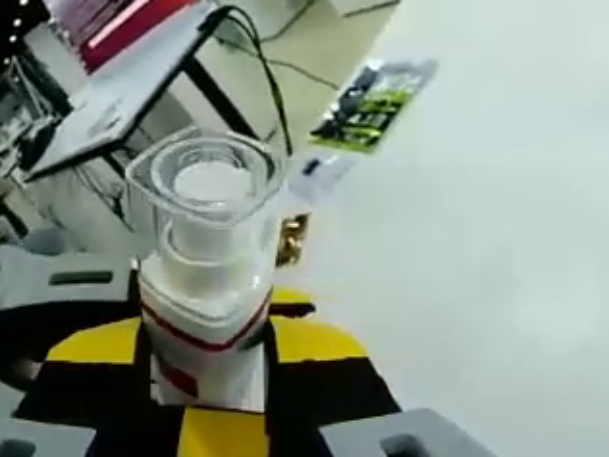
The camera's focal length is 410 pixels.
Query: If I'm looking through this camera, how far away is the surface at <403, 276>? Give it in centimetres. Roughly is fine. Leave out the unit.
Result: 30
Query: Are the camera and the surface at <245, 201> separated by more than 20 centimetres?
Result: No
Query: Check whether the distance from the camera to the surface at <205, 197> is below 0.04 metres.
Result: No
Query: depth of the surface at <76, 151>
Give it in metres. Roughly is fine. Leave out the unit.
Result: 0.40
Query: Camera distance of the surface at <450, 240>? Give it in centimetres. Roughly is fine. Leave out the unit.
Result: 29
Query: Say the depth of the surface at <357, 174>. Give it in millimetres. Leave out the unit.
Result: 403
